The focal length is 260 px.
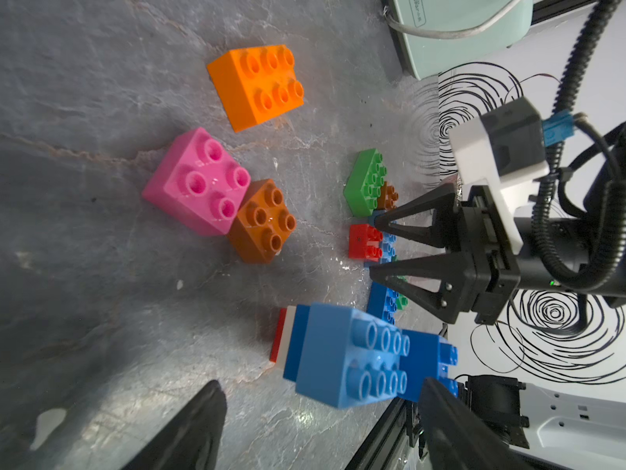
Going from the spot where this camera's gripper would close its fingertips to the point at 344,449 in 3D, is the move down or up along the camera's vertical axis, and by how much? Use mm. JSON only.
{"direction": "down", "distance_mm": 134}

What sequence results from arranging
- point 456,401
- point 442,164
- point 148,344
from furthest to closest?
1. point 442,164
2. point 148,344
3. point 456,401

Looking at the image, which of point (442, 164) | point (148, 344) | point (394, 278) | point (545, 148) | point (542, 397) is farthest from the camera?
point (442, 164)

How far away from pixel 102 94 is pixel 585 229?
296 millimetres

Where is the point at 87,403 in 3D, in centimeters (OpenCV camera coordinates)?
(-7.8, 5.5, 9.3)

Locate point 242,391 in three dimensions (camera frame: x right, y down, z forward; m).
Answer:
(-0.039, 0.082, 0.147)

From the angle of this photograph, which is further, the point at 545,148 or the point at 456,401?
the point at 545,148

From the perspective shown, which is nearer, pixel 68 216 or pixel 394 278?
pixel 68 216

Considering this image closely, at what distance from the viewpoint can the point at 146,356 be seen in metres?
0.108

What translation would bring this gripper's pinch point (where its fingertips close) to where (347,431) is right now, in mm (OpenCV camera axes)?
(30, 122, 150)

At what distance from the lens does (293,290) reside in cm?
18.6

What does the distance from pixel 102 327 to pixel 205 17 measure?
0.142 m

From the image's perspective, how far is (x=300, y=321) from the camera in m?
0.110

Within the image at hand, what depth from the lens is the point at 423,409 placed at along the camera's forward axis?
0.090m

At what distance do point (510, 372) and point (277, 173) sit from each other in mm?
789

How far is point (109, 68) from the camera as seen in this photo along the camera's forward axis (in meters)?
0.102

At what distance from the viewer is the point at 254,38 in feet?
0.533

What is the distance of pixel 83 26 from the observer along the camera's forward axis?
9.6 centimetres

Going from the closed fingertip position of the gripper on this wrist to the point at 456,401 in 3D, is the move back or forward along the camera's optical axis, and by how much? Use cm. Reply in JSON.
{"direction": "back", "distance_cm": 1.9}

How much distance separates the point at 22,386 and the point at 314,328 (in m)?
0.090

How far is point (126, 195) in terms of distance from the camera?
10.4 cm

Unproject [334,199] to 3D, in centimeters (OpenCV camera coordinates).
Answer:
(2.0, -2.9, 23.7)

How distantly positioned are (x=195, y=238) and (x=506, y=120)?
181 mm

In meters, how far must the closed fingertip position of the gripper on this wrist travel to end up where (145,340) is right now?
0.073

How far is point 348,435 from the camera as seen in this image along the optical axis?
0.244 metres

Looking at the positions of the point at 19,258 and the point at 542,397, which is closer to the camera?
the point at 19,258

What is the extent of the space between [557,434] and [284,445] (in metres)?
0.388
